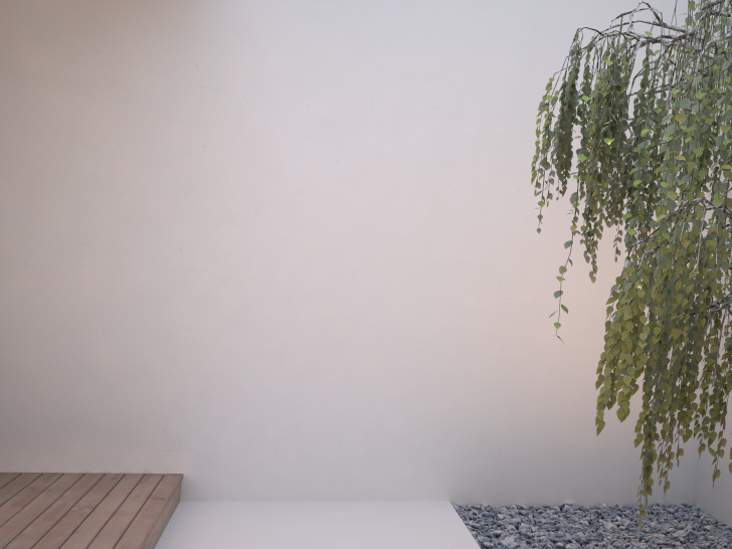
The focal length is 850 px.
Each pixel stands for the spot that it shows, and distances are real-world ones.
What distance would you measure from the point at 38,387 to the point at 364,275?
5.01ft

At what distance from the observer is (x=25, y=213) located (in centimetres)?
450

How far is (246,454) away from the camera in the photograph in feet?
14.9

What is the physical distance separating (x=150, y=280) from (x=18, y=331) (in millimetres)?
580

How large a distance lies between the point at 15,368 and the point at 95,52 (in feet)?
4.86

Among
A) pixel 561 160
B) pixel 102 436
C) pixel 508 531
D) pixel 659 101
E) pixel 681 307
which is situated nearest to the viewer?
pixel 681 307

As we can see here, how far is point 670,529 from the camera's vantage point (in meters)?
4.14

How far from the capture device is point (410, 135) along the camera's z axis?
461 centimetres

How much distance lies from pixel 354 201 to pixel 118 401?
1.45m

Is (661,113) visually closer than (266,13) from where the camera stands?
Yes

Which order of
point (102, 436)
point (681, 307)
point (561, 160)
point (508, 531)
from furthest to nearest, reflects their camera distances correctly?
point (102, 436), point (508, 531), point (561, 160), point (681, 307)

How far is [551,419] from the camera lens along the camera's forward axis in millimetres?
4662

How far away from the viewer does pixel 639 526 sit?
77.5 inches

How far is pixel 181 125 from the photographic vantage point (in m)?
4.54

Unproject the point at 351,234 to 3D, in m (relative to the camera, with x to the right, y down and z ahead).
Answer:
(-0.07, -0.20, 4.59)

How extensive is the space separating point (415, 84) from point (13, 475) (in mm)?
2601

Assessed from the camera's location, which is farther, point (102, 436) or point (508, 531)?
point (102, 436)

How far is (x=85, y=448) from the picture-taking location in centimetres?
451

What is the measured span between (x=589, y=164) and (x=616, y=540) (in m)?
2.30

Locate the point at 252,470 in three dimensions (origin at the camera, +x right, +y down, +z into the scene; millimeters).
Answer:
(-531, 987, 4555)

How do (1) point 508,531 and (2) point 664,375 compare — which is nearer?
(2) point 664,375

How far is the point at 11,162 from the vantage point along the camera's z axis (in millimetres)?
4497

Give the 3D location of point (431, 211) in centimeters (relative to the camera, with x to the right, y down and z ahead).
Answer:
(33, -33, 462)
